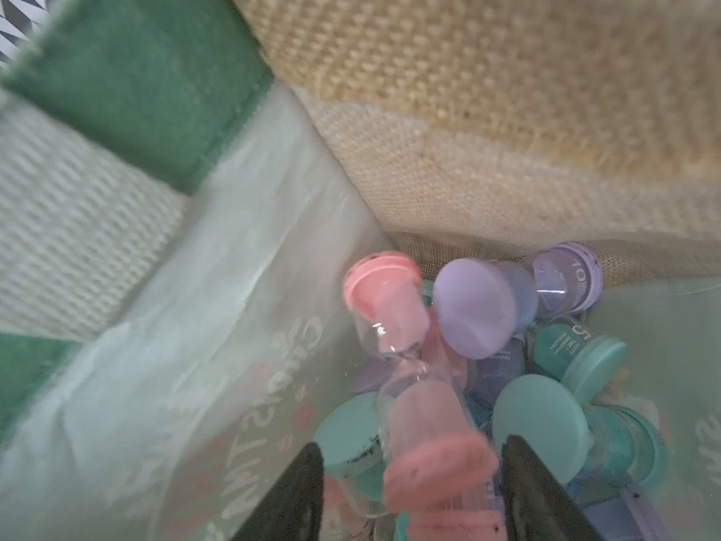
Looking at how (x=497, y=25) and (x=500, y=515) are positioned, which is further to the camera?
(x=500, y=515)

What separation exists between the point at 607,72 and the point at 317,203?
0.088m

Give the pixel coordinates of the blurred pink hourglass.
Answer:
[411, 376]

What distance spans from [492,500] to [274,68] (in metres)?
0.134

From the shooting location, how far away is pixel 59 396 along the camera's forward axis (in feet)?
0.263

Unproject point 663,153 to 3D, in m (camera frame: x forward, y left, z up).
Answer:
(0.066, -0.066, 0.024)

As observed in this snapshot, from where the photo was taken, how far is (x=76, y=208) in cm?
6.9

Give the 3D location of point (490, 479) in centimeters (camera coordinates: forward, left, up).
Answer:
(9.8, -4.2, -6.2)

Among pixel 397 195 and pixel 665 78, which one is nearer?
pixel 665 78

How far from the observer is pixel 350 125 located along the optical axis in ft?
0.309

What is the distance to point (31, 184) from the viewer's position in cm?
6.5

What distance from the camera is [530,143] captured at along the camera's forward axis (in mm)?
76

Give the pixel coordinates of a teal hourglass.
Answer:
(543, 426)

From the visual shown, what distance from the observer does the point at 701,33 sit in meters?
0.054

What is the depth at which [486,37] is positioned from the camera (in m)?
0.062

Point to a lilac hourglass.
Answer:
[480, 313]

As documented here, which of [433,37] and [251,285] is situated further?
[251,285]

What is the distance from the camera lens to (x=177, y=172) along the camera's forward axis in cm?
7.9

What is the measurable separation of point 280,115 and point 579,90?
75mm
